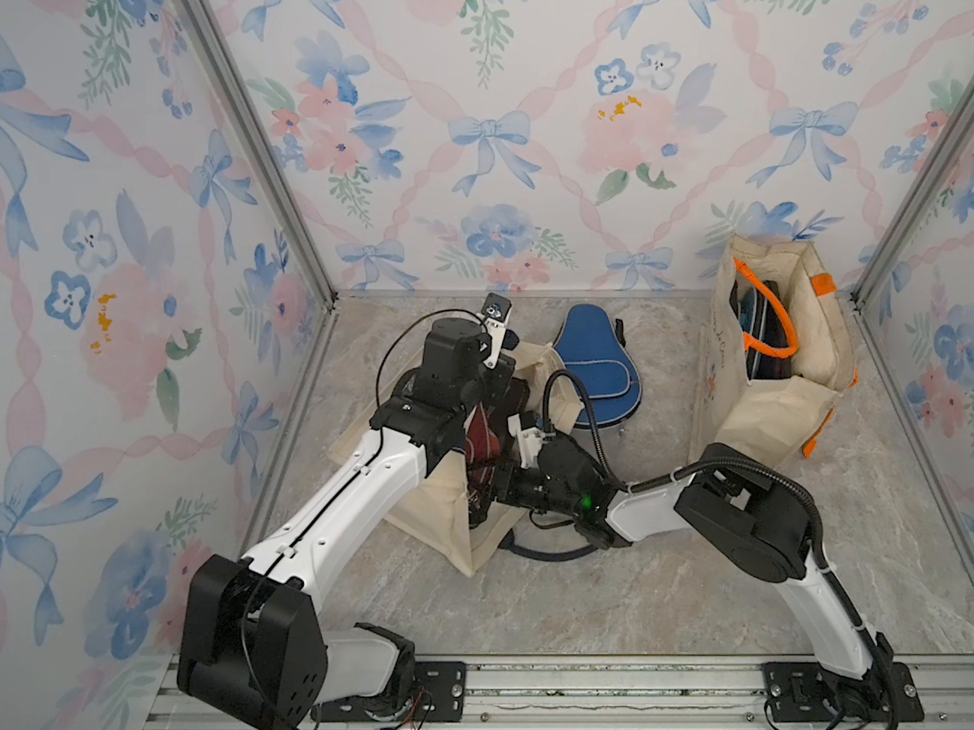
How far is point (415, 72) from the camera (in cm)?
90.2
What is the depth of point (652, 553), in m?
0.881
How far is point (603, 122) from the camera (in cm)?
96.7
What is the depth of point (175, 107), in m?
0.788
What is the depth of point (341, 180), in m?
1.047
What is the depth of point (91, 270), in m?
0.628
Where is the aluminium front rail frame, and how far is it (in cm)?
(495, 698), 76.5 cm
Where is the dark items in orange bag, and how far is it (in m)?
(759, 319), 0.932 m
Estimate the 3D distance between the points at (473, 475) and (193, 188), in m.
0.600
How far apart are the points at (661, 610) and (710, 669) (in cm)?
9.8
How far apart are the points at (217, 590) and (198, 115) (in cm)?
74.1
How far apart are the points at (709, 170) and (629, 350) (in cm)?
37.3
